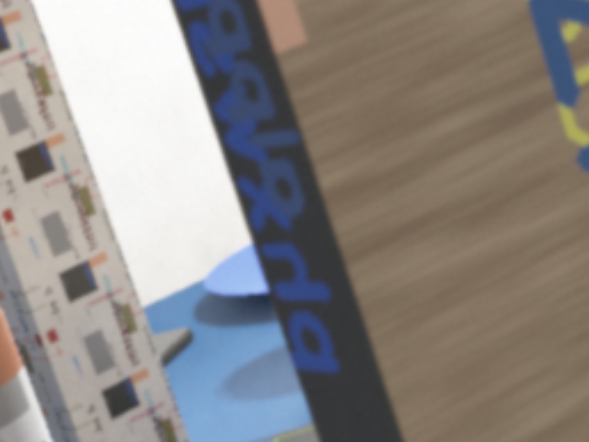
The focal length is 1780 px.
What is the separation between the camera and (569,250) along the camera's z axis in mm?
239

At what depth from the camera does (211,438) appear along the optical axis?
0.904 metres

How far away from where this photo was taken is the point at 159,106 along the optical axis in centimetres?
139.3

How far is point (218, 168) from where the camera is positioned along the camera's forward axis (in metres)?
1.421

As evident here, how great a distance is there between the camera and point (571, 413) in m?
0.239

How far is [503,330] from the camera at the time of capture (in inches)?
9.18

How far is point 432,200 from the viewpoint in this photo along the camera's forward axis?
22.7 centimetres

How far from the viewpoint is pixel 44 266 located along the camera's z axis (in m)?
0.768
